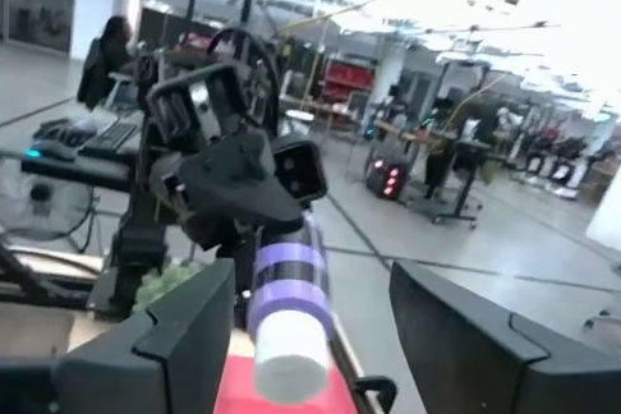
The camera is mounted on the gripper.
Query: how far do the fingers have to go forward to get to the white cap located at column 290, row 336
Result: ~2.4 centimetres
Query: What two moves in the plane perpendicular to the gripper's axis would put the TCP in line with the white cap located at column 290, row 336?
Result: left 0.5 centimetres; down 3.8 centimetres
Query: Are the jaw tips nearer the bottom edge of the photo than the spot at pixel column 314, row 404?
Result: no
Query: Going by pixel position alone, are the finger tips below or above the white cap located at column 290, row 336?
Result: above
